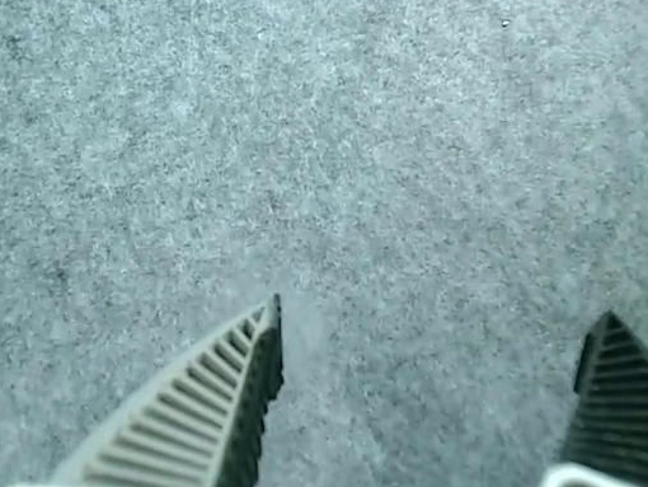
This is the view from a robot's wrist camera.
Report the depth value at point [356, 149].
The camera is 21.1 cm from point [356, 149].
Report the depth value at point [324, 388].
The camera is 18.8 cm from point [324, 388].
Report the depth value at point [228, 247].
The camera is 20.1 cm from point [228, 247].
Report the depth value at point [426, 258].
The camera is 19.9 cm from point [426, 258].
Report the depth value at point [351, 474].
The camera is 18.0 cm from point [351, 474].
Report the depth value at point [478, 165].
The camera is 20.8 cm from point [478, 165].
